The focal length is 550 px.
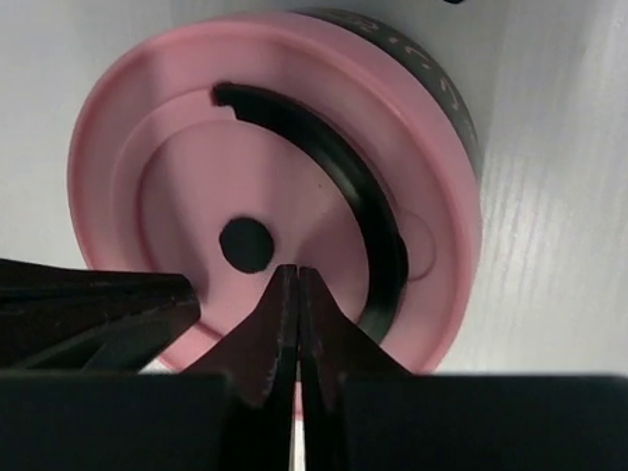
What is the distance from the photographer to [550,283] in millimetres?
206

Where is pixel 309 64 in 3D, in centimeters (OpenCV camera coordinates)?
(-0.1, -3.9, 12.5)

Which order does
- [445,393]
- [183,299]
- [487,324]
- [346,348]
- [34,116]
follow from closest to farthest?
[445,393] < [346,348] < [183,299] < [487,324] < [34,116]

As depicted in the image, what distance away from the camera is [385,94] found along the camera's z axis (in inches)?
4.81

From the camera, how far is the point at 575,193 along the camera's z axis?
18.8 centimetres

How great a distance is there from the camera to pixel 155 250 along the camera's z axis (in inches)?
6.60

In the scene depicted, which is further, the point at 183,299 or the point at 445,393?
the point at 183,299

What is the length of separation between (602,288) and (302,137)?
0.13 m

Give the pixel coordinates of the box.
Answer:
(446, 90)

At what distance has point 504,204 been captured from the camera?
198mm

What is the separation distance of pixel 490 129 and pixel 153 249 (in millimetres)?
119

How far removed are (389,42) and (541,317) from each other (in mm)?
124

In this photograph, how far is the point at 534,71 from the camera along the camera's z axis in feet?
0.57

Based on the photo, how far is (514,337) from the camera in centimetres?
22.1

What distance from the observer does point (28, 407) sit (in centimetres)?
3.3

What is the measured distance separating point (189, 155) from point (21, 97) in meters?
0.16

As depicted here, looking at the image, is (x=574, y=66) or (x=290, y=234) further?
(x=574, y=66)

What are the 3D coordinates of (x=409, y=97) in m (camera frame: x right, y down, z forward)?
(0.022, -0.032, 0.126)

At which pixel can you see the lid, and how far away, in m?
(202,174), 0.149 m
